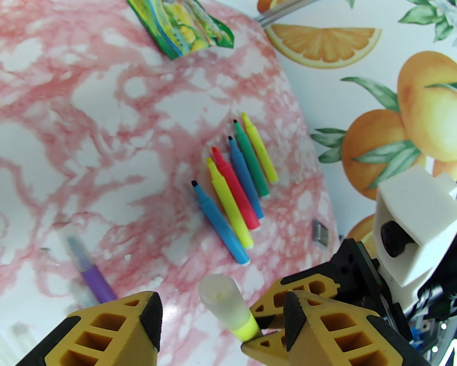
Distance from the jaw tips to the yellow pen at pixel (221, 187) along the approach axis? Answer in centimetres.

18.5 cm

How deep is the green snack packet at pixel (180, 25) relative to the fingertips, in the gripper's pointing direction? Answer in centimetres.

27.0 cm

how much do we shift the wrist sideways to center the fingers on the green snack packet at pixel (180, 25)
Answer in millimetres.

left: 38 mm

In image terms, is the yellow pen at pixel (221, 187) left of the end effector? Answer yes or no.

no

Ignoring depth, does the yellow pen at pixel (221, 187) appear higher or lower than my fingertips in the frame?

higher

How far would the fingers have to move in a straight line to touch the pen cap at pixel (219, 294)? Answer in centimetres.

0.9 cm

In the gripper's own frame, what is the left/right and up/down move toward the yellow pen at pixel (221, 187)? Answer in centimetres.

right: 1.3 cm and down: 4.8 cm

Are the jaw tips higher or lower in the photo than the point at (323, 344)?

higher

